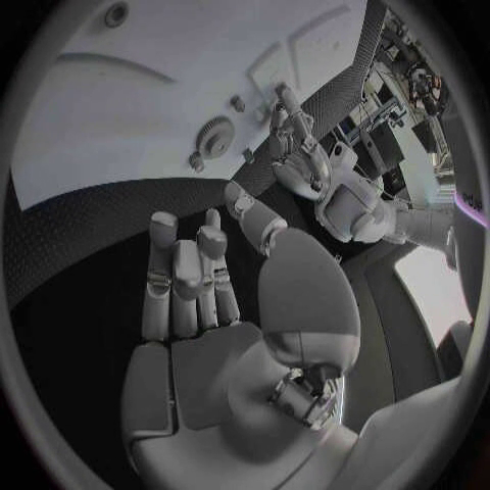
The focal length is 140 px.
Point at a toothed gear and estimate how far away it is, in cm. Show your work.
Pixel: (216, 135)
Edges: (200, 153), (231, 122)
Apparent size = sqrt((231 - 200)^2 + (153 - 122)^2) = 44 px
Real size: about 5.4 cm
Depth = focal length * real size / apparent size = 140 * 5.4 / 44 = 17.2 cm
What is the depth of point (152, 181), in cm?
16.6
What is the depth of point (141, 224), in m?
0.22
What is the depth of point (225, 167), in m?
0.28
